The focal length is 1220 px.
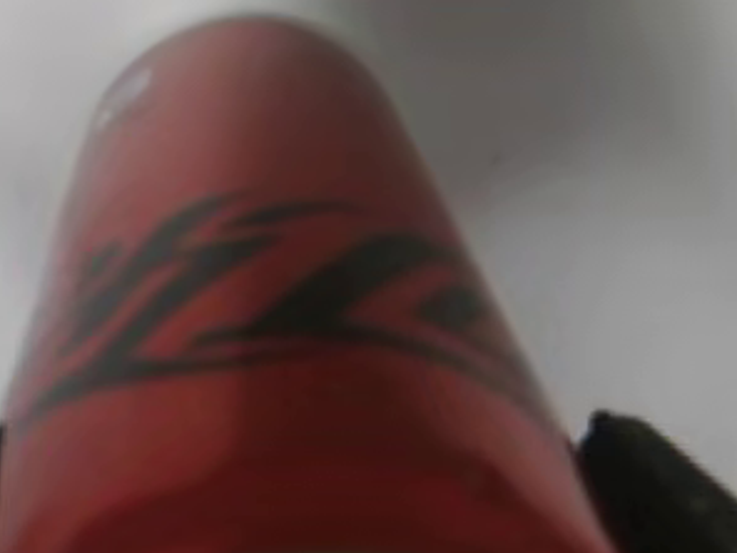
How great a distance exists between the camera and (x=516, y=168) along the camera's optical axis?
21.5cm

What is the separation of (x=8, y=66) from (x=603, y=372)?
0.399 ft

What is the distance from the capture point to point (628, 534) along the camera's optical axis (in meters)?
0.108

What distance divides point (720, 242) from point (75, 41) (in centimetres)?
11.9

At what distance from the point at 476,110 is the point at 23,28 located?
0.078 meters

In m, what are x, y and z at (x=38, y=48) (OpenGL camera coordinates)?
(-0.055, 0.038, -0.198)

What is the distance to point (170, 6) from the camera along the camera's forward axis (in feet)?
0.649

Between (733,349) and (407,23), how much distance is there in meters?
0.088

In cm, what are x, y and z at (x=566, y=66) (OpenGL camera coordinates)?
(3.3, 3.6, -20.8)

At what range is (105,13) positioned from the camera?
0.647ft

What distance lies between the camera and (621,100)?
8.33 inches

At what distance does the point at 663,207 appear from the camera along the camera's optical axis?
22.1 centimetres

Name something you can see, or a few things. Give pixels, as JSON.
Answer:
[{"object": "cola", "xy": [252, 320]}]

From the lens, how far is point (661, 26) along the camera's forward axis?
0.207m

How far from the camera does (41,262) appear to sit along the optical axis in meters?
0.215
